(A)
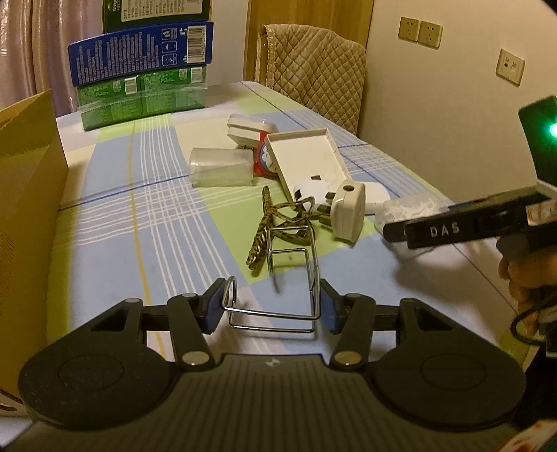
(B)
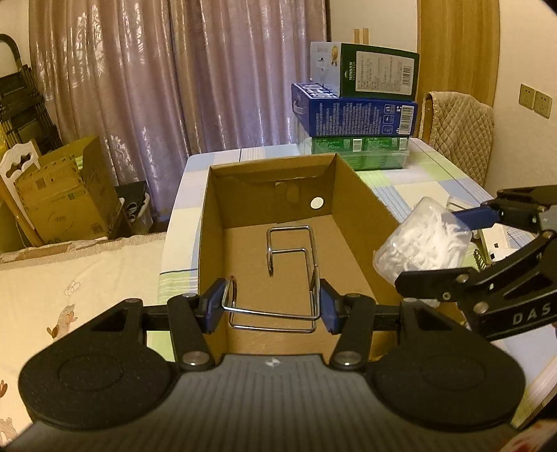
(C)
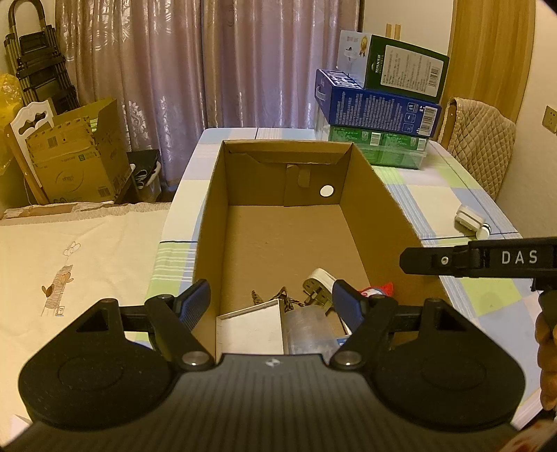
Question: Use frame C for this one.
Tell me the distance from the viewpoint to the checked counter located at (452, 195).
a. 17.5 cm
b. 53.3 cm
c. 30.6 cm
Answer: b

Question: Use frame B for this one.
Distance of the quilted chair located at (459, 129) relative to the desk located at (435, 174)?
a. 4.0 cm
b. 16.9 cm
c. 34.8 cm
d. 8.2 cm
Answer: c

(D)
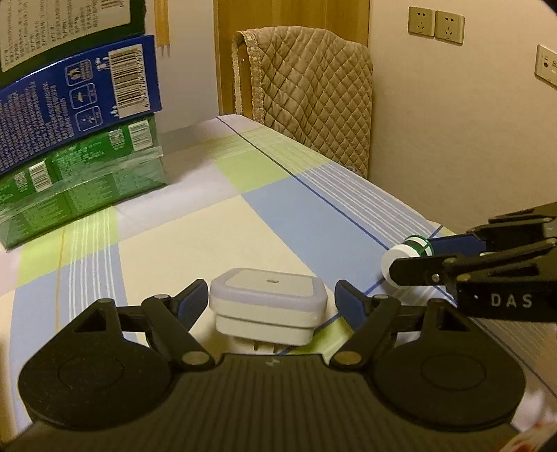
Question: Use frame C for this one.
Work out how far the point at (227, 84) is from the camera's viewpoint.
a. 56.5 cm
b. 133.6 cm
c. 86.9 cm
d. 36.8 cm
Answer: b

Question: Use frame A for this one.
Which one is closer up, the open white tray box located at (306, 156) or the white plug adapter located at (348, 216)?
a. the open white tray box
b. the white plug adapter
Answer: b

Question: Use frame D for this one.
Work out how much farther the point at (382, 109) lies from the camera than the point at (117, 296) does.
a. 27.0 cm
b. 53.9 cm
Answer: b

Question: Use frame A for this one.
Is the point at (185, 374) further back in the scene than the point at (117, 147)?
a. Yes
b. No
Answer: b

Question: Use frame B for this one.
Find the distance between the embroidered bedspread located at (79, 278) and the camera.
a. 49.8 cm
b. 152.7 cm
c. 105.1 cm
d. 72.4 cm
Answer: d

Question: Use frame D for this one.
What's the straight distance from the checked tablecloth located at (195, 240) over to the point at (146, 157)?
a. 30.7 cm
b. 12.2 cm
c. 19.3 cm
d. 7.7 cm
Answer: b

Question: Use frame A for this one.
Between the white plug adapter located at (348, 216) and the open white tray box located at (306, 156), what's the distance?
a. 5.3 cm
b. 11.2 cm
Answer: b

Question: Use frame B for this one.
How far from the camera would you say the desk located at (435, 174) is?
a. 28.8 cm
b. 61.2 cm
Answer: b

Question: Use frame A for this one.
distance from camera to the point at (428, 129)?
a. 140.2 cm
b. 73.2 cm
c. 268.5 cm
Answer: b

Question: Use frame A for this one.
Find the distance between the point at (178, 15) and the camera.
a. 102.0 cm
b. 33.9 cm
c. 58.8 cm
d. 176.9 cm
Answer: b

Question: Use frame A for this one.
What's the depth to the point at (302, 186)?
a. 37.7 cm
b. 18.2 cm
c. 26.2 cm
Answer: c

